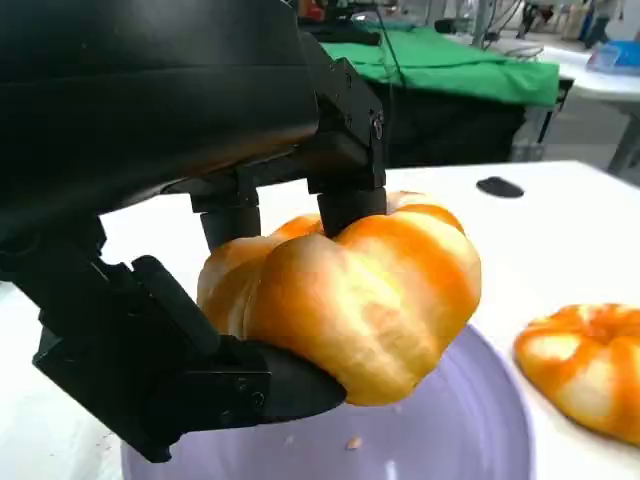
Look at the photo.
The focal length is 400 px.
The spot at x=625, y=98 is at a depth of 75.4 cm.
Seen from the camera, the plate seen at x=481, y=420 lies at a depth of 20.7 cm.
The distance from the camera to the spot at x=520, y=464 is 17.6 cm.
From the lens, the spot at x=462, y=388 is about 22.5 cm away.
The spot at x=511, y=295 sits 31.8 cm from the camera.
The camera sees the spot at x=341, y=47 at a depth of 85.4 cm.
